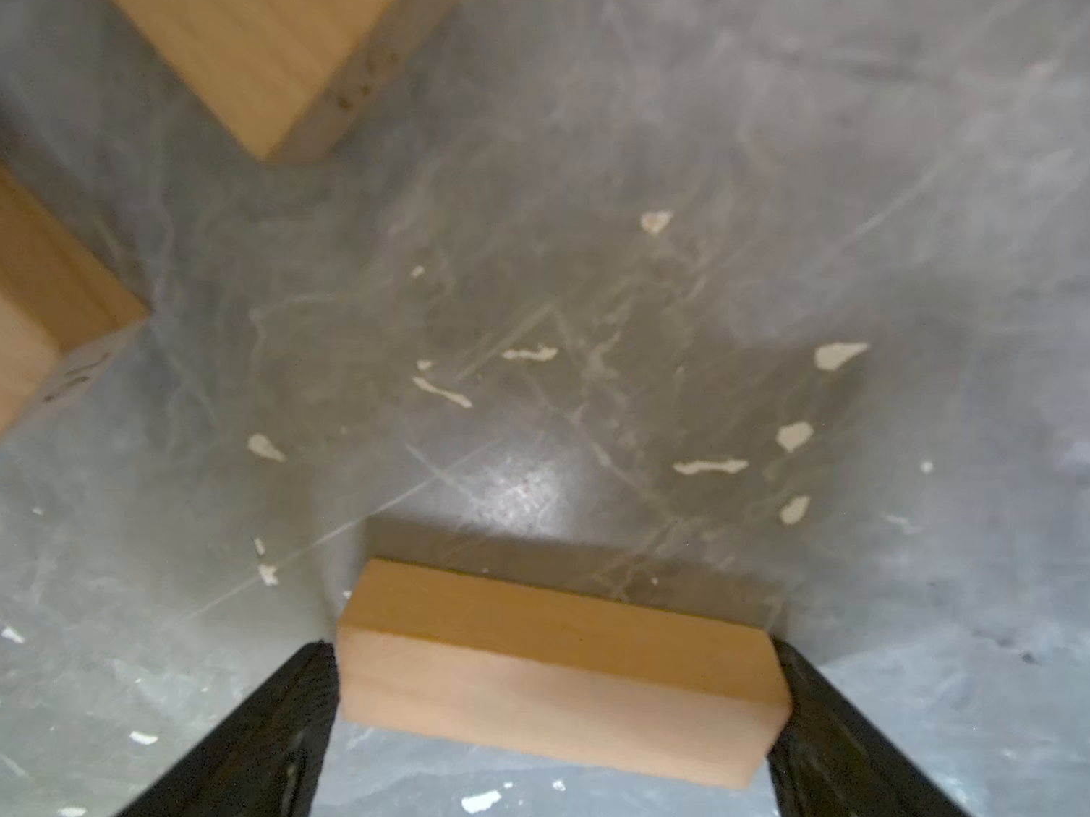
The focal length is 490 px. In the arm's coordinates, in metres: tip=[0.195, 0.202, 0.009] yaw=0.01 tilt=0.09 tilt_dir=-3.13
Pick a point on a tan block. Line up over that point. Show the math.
Tan block: pixel (559, 677)
Where the gripper would land: (538, 670)
Offset right in the picture ~ 0.004 m
Offset up in the picture ~ 0.016 m
Picture right, in the arm's axes = (cos(yaw), sin(yaw)) = (cos(0.01), sin(0.01)) = (1.000, 0.010)
Picture up, in the arm's axes = (-sin(yaw), cos(yaw)) = (-0.010, 1.000)
Move = offset right * picture right + offset up * picture up = 0.004 * (1.000, 0.010) + 0.016 * (-0.010, 1.000) = (0.004, 0.016) m
Goal = tip + move = (0.195, 0.202) + (0.004, 0.016) = (0.199, 0.218) m
Length of the move = sqrt(0.004**2 + 0.016**2) = 0.016 m
Lined up before moving (within 0.02 m)? 0.016 < 0.02, so yes
